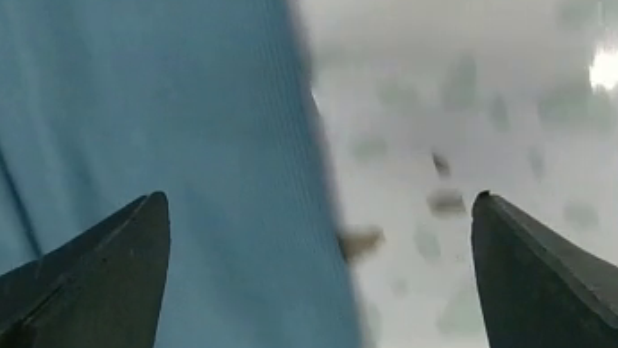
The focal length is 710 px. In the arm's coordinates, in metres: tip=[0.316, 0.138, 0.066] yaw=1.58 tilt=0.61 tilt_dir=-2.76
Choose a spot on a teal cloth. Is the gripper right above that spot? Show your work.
Teal cloth: at (15, 26)
Where the gripper would land: (369, 134)
Gap right in the picture: about -0.108 m
Gap up in the picture: about 0.027 m
Picture right, in the arm's axes = (cos(yaw), sin(yaw)) = (cos(1.58), sin(1.58)) = (-0.009, 1.000)
Picture up, in the arm's axes = (-sin(yaw), cos(yaw)) = (-1.000, -0.009)
Move = gap right * picture right + gap up * picture up = -0.108 * (-0.009, 1.000) + 0.027 * (-1.000, -0.009) = (-0.026, -0.108) m
New position = tip + move = (0.316, 0.138) + (-0.026, -0.108) = (0.290, 0.030) m
Length of the move = sqrt((-0.026)^2 + (-0.108)^2) = 0.111 m
Lined up (within 0.02 m)? 0.111 >= 0.02, so no
